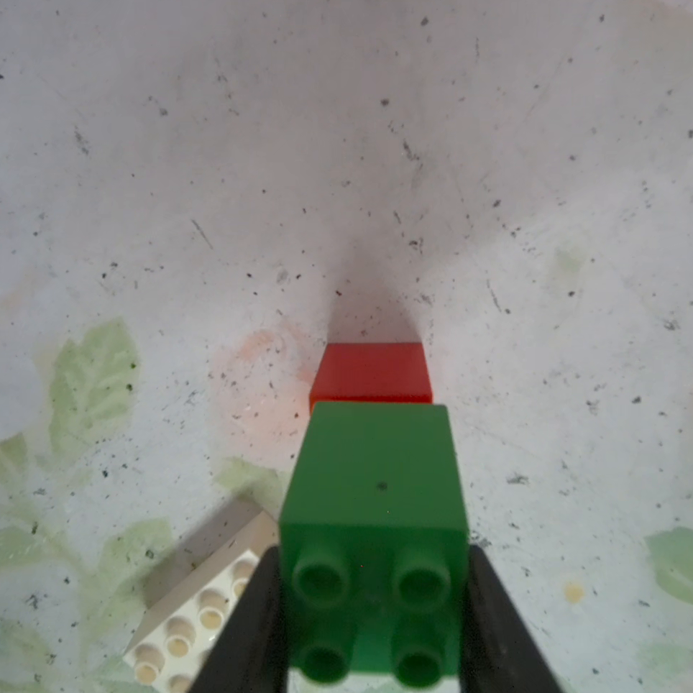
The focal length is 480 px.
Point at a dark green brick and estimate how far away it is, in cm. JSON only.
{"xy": [375, 528], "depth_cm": 7.9}
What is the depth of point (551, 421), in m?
0.16
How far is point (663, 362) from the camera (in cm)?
15.8
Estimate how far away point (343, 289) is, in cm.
15.6
